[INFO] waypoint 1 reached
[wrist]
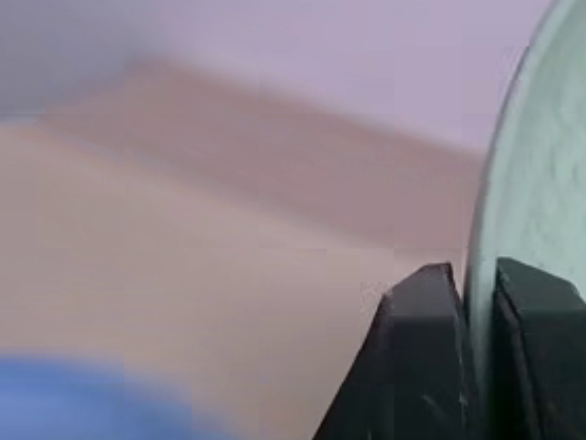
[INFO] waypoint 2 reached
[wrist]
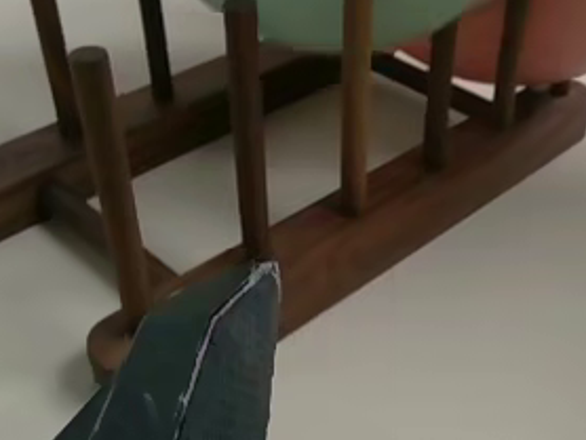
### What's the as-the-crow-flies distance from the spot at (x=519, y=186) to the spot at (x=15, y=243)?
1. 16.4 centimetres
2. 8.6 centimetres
1

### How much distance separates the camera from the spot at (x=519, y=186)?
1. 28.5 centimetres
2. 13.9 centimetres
1

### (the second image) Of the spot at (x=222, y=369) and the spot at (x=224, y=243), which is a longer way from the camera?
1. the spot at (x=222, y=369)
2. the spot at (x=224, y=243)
2

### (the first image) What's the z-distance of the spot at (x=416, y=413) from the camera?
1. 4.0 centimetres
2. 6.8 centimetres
2

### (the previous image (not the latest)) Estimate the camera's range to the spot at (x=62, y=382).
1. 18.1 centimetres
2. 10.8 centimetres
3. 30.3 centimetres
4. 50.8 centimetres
3

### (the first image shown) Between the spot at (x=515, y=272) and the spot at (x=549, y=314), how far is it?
1.1 centimetres

